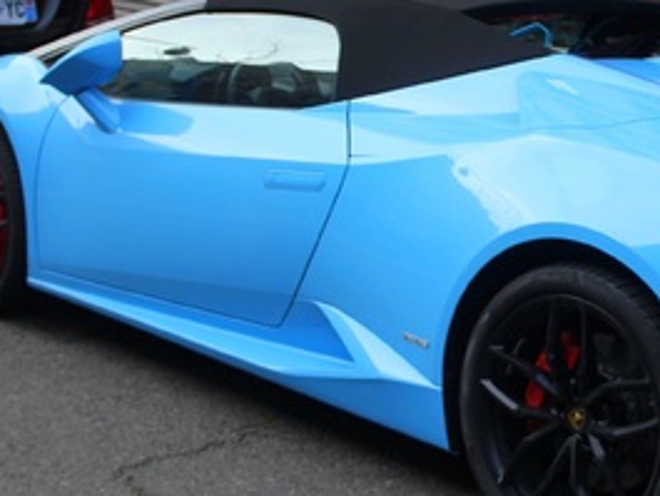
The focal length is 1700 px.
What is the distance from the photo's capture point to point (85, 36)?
605 cm

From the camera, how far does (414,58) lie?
4867mm

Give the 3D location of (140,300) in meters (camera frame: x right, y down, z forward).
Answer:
(-0.60, 0.17, 5.56)

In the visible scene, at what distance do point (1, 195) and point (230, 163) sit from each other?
139cm

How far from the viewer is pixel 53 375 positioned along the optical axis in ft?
18.9

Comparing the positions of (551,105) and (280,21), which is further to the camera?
(280,21)

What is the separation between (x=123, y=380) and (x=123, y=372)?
0.27 feet

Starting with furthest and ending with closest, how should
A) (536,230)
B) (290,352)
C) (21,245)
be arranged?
1. (21,245)
2. (290,352)
3. (536,230)

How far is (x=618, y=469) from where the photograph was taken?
409cm

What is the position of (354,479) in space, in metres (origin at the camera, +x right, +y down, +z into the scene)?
(0.07, 0.65, 4.84)

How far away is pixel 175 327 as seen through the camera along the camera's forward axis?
5.37 meters

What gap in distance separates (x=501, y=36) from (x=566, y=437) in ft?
4.09

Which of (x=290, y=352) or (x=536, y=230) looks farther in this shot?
(x=290, y=352)

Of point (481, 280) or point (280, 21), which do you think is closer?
point (481, 280)

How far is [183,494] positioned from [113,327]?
167 cm

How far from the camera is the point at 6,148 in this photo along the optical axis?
20.1 feet

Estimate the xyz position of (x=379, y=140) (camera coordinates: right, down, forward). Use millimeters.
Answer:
(138, -296, 4719)

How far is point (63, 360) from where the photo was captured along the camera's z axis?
233 inches

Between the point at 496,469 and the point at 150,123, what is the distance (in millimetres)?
1788

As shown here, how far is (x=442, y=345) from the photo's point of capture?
4.45 m

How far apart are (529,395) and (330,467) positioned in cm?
87

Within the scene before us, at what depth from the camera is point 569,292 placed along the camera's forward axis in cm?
408

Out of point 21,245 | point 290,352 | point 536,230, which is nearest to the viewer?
point 536,230
